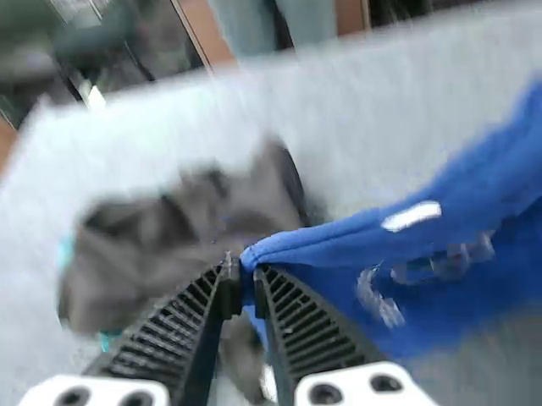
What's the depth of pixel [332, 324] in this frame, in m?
0.098
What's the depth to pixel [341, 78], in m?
0.439
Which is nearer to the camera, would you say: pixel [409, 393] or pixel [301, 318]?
pixel [409, 393]
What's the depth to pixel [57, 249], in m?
0.428
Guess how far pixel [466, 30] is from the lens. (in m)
0.423
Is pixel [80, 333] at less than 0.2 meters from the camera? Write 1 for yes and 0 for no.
0
